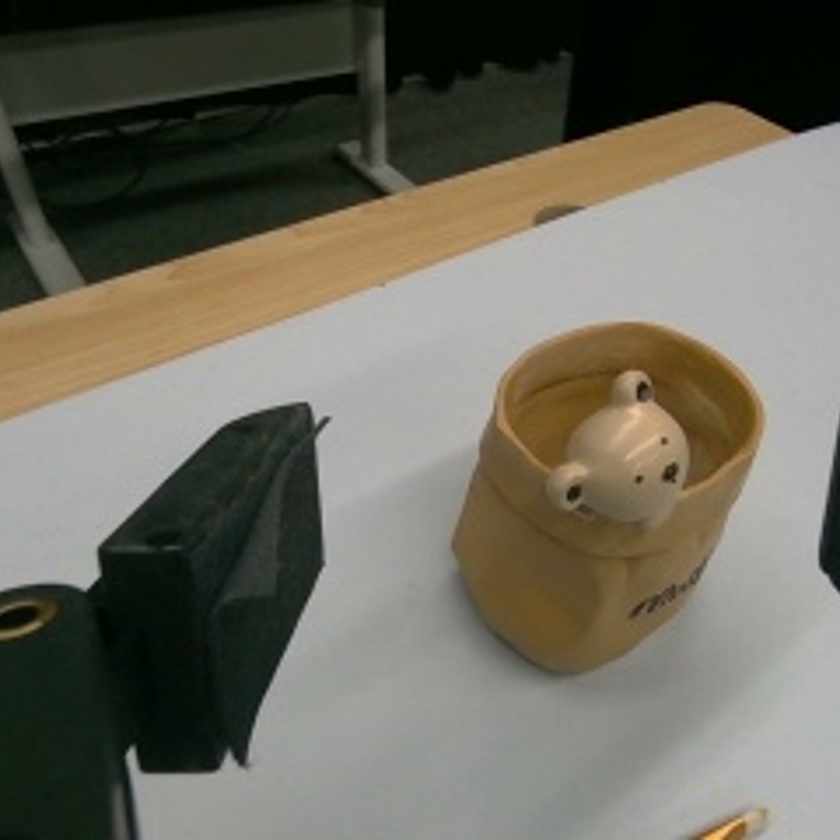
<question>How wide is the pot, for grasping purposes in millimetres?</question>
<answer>That'd be about 73 millimeters.</answer>
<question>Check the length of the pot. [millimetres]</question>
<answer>around 108 millimeters</answer>
